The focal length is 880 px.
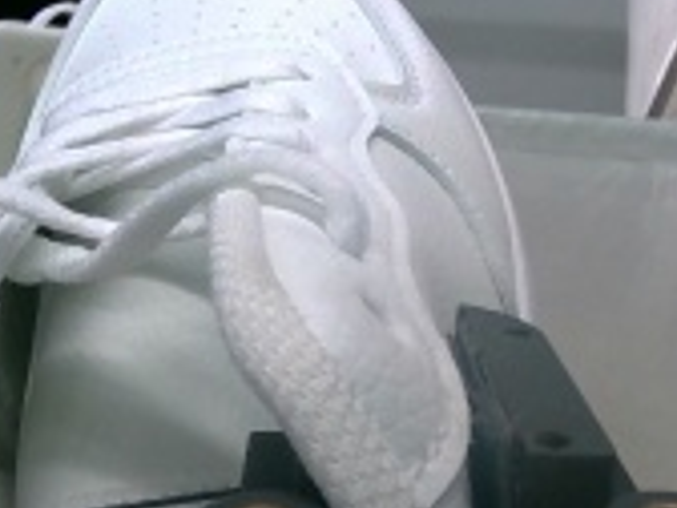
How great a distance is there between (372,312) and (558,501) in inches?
1.17

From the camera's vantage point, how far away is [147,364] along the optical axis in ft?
0.381

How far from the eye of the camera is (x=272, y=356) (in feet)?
0.263

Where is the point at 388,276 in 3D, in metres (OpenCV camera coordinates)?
(0.006, 0.003, 0.098)

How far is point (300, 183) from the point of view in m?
0.108

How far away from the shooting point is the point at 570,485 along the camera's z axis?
7.3cm

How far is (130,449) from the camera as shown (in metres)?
0.111

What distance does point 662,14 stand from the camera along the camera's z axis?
6.348 feet

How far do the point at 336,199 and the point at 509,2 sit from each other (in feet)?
5.750

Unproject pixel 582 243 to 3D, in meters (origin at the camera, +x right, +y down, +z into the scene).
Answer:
(0.092, -0.003, 0.331)

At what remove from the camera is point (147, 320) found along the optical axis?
12.0 centimetres

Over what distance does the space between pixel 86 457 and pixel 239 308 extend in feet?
0.142

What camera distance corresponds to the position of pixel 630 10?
1.675 meters

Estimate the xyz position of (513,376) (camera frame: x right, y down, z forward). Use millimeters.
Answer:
(18, 12, 87)

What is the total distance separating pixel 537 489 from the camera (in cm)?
7.3
